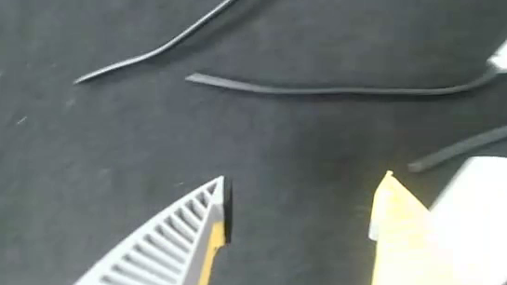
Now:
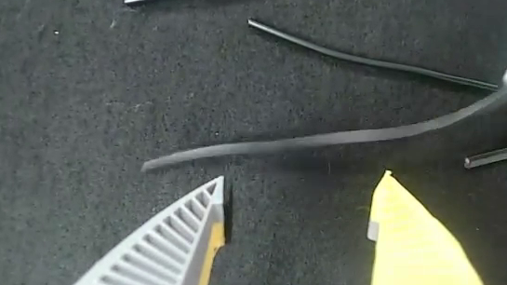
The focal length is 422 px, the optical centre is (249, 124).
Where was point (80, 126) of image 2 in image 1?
[54, 201]
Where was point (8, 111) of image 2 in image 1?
out of view
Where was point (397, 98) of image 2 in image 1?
[341, 119]
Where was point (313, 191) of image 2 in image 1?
[280, 223]
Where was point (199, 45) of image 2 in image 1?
[150, 106]
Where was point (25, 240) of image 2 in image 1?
out of view
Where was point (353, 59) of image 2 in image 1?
[292, 91]
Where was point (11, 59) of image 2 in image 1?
out of view
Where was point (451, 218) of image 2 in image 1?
hidden
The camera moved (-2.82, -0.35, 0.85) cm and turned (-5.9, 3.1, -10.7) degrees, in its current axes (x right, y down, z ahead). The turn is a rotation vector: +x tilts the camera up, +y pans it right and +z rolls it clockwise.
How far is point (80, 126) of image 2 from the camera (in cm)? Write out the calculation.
Match in image 1: (54, 201)
Lens distortion: small
Corrected for the turn = (54, 201) rotated by (5.9, -3.1, 10.7) degrees = (20, 118)
Disparity in x = 20 - 80 = -60 px
Pixels from centre = 20 - 249 = -229 px
Depth = (focal length * move right - pixels from centre * move ahead) / disparity = (422 * (-2.82) - (-229) * 0.85) / (-60) = (-1190.04 - (-194.65)) / (-60) = -995.39 / (-60) = 16.6 cm
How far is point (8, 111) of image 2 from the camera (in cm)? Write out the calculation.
Match in image 1: out of view, so can't triangulate
Depth by eye: about 17.0 cm
